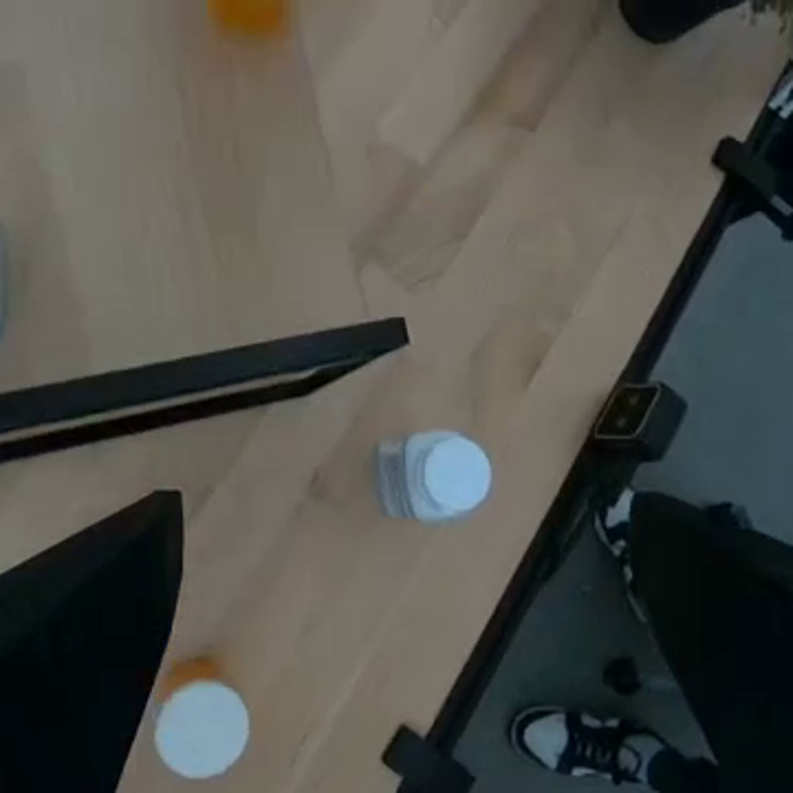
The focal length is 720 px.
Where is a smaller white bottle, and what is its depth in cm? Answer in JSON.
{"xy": [432, 463], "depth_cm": 38.0}
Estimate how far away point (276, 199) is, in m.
0.302
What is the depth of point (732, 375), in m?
1.578
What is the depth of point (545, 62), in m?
0.523
